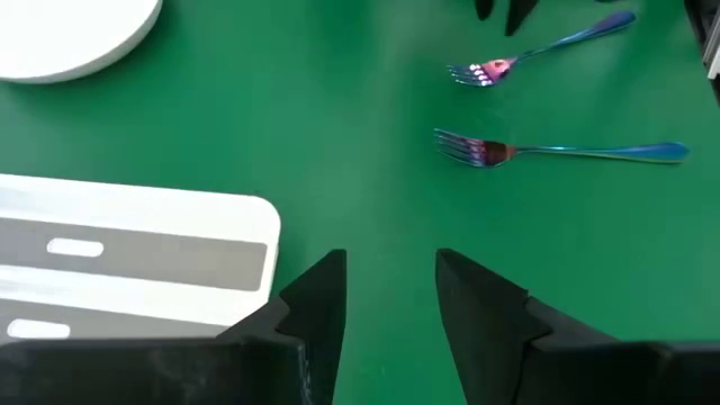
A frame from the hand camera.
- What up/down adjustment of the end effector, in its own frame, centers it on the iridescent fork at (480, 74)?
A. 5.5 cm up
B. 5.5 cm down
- A. 5.5 cm up
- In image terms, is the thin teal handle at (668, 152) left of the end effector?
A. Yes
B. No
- B. No
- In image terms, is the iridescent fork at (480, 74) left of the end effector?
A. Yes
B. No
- B. No
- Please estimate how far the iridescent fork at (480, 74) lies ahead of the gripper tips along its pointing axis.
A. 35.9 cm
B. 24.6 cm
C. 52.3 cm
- B. 24.6 cm
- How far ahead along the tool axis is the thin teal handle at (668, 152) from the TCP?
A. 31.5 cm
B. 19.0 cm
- B. 19.0 cm
